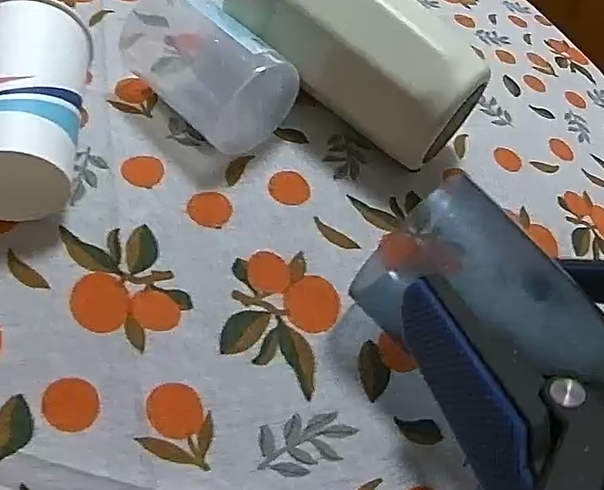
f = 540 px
For the surface at (600,322) versus the surface at (586,119), the deeper object is the surface at (586,119).
For the surface at (231,86) versus the surface at (319,184), the deeper object is the surface at (319,184).
For the surface at (181,237) versus the surface at (587,179), the deeper object is the surface at (587,179).
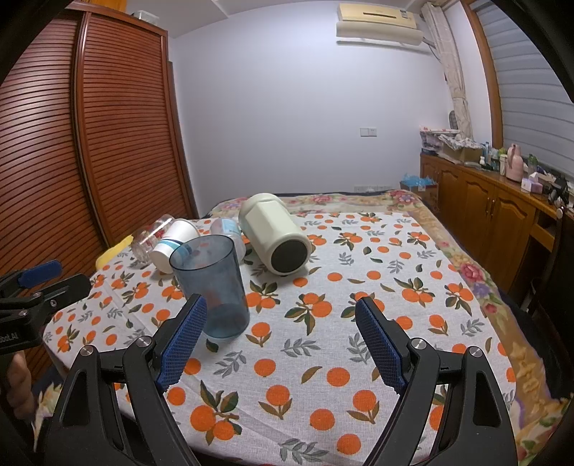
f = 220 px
For the surface at (428,185) versus the surface at (360,130), the deeper object is the surface at (360,130).
For the surface at (158,326) versus the surface at (376,193), the deeper object is the surface at (376,193).
For the surface at (127,331) versus the surface at (268,85), the deeper object is the surface at (268,85).
